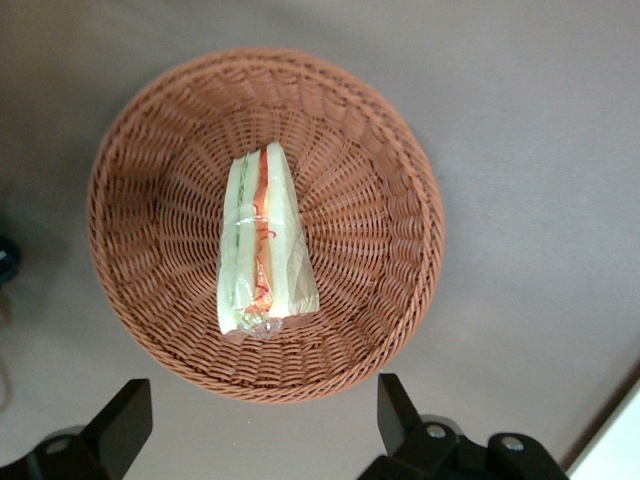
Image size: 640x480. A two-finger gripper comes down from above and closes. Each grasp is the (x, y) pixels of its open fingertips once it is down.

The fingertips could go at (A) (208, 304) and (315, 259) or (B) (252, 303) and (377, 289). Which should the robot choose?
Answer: A

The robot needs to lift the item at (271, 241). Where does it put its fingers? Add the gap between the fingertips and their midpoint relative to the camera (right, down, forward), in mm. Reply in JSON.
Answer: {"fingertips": [[198, 289], [316, 266]], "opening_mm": 88, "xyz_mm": [-47, 24, 275]}

